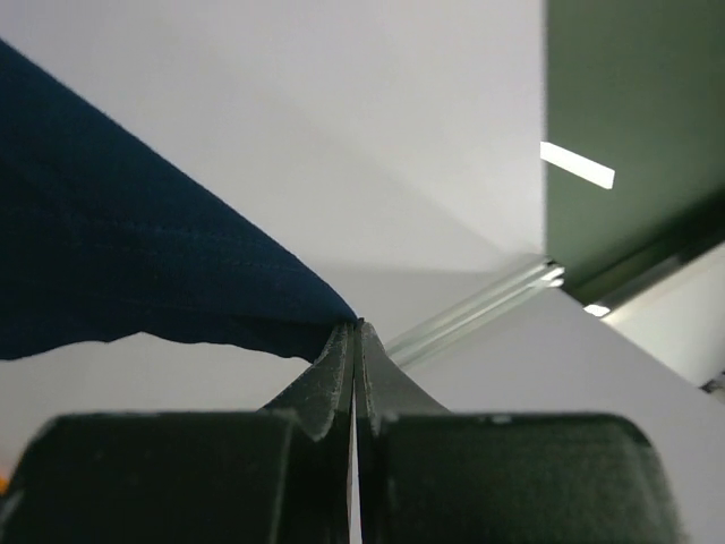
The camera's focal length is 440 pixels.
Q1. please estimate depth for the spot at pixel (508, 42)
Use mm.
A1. 402 millimeters.

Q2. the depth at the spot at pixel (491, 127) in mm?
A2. 442 millimeters.

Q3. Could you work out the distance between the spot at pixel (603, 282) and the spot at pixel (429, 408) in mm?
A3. 1075 millimeters.

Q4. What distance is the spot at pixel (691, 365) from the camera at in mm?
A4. 1341 millimeters.

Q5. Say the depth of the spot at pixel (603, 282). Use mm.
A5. 1008 millimeters.

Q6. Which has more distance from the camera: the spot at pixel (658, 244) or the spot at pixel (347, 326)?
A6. The spot at pixel (658, 244).

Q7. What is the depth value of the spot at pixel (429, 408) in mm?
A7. 80 millimeters.

